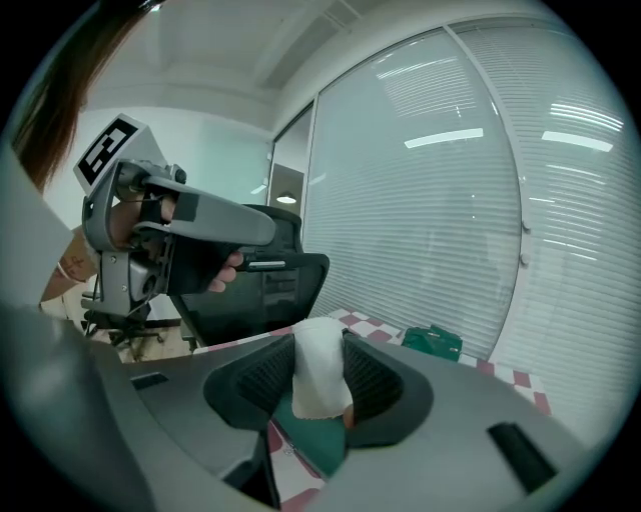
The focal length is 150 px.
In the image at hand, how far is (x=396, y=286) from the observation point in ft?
1.791

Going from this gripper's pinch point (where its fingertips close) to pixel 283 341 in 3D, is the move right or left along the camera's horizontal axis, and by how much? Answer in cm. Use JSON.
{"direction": "left", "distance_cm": 2.0}

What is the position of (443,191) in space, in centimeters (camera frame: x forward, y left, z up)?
(40.2, -41.0, 22.1)

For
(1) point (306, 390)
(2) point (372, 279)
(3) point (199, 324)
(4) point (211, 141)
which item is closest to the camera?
(1) point (306, 390)

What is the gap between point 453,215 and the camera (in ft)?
1.265

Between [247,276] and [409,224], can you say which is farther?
[409,224]

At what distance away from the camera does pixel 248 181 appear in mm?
1515

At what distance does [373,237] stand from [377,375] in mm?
608

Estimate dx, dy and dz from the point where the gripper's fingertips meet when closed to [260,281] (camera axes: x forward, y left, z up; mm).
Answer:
(327, 177, -22)

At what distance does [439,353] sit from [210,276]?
483 mm

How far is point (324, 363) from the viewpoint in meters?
0.098

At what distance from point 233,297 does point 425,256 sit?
24.78 inches

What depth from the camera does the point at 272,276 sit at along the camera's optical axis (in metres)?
0.454

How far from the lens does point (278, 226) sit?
17.11 inches

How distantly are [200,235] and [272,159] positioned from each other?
1971 mm

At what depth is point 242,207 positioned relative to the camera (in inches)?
3.83

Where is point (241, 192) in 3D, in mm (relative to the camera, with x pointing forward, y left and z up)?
(1490, 890, 719)

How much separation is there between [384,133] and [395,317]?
81.1cm

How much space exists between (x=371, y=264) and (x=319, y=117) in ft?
3.762

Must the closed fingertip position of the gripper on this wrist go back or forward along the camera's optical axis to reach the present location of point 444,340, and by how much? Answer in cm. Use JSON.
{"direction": "forward", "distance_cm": 18.8}

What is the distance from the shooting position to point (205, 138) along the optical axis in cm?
115.4

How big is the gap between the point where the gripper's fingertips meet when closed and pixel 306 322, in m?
0.006

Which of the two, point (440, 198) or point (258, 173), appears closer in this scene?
point (440, 198)

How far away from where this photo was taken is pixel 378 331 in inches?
19.82

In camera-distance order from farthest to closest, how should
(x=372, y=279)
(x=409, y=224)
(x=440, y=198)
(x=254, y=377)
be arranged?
(x=372, y=279)
(x=409, y=224)
(x=440, y=198)
(x=254, y=377)

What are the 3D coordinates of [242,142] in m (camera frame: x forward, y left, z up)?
(1.398, 0.927, 1.349)

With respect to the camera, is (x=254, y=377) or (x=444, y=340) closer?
(x=254, y=377)
